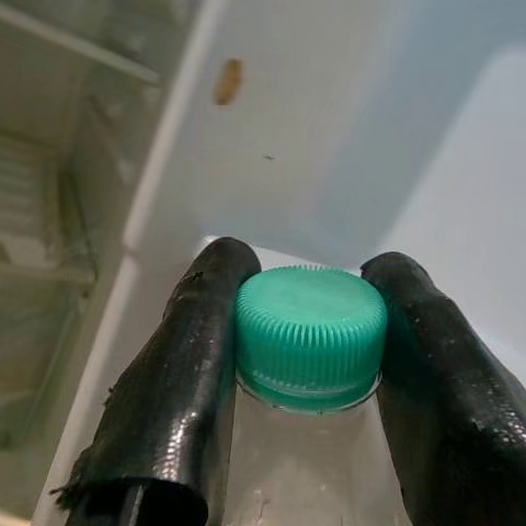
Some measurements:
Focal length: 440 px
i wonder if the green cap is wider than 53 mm no
